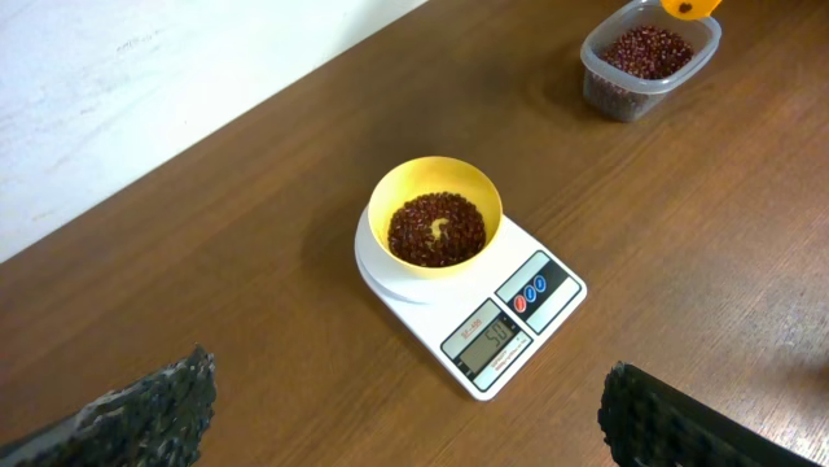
The gap from the gripper tips to the scale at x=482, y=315 is around 30.4cm.
Centering the tool tip on the bowl at x=435, y=174 calls for a sideways translation of 2.0cm right.
